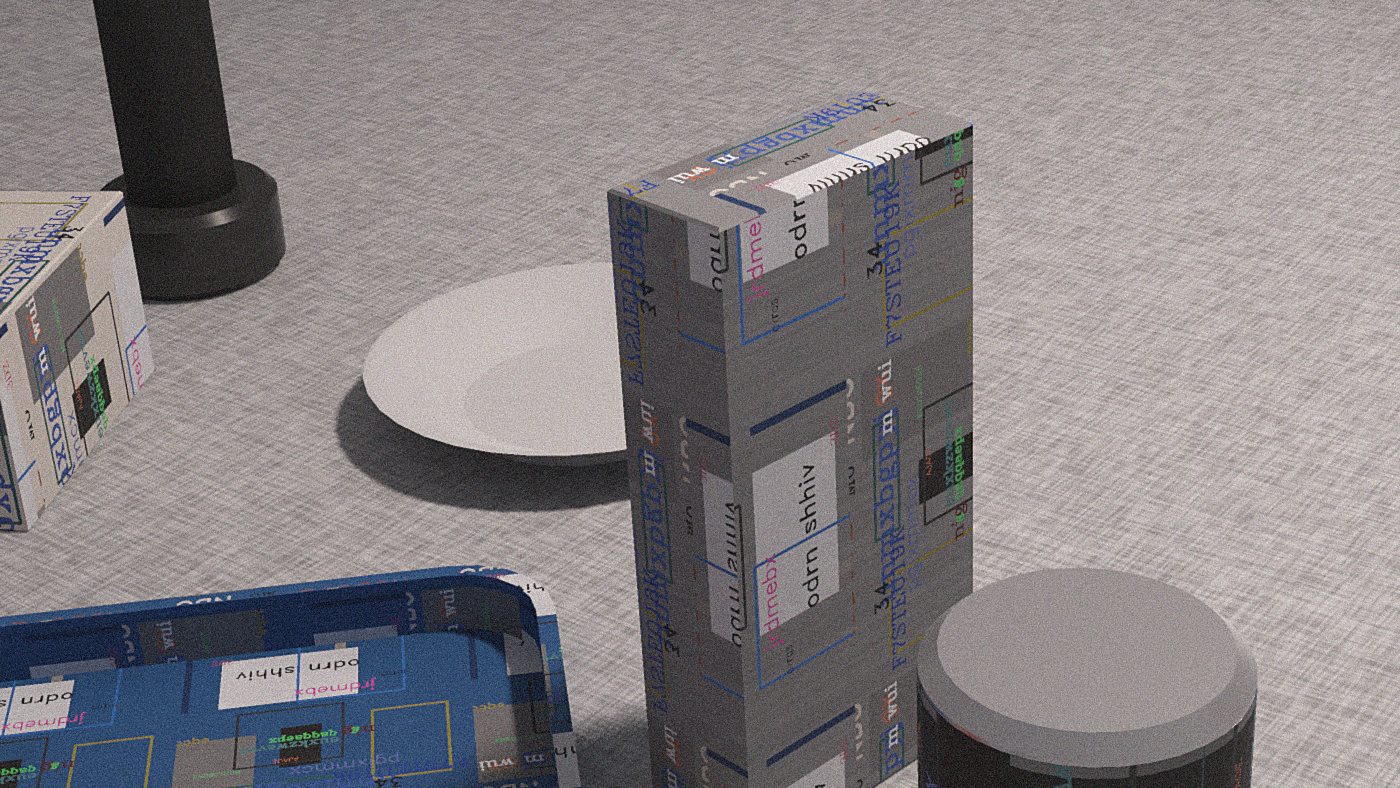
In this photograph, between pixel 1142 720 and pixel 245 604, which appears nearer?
pixel 1142 720

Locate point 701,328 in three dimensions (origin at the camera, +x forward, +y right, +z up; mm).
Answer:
(526, 0, 15)

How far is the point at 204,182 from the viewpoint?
91.7 cm

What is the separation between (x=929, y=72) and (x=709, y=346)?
2.022ft

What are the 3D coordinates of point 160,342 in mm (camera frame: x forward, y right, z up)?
(889, -207, 20)

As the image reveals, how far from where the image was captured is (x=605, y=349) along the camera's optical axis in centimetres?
85.3

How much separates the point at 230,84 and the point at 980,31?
376mm

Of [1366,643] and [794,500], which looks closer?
[794,500]

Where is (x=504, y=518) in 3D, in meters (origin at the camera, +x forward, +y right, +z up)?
(0.755, -0.064, -0.041)

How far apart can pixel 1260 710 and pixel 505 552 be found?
0.240 metres

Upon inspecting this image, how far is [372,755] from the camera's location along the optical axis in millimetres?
636

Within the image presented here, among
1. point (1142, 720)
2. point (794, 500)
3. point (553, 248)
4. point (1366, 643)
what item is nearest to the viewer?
point (1142, 720)

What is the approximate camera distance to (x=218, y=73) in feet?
3.000

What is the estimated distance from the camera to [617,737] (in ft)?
2.109

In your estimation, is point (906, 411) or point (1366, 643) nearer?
point (906, 411)

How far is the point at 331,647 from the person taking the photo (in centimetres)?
68.6

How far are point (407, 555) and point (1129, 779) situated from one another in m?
0.354

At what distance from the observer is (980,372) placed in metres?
0.830

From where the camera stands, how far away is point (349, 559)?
737 mm

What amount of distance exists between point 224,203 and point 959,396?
1.389 feet

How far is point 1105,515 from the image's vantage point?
0.736 meters

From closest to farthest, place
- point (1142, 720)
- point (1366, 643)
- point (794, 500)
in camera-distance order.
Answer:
point (1142, 720)
point (794, 500)
point (1366, 643)

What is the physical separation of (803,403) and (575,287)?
1.108 ft
